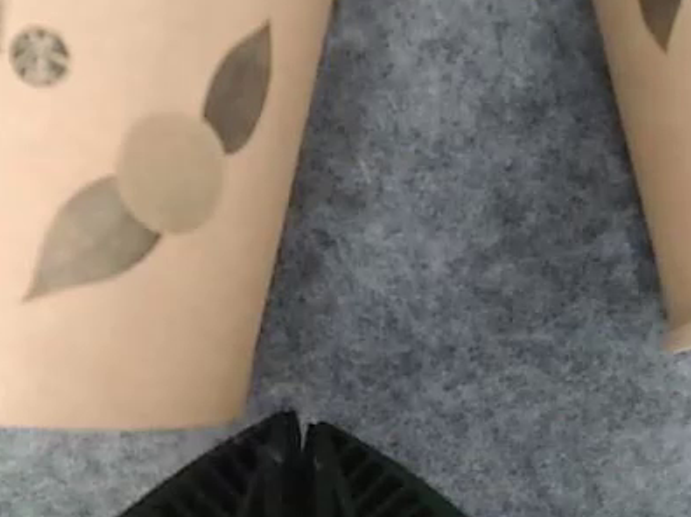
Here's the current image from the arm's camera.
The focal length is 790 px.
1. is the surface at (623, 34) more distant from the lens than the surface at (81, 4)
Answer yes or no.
yes
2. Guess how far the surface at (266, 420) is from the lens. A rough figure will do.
0.12 meters
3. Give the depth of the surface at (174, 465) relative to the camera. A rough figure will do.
0.13 meters
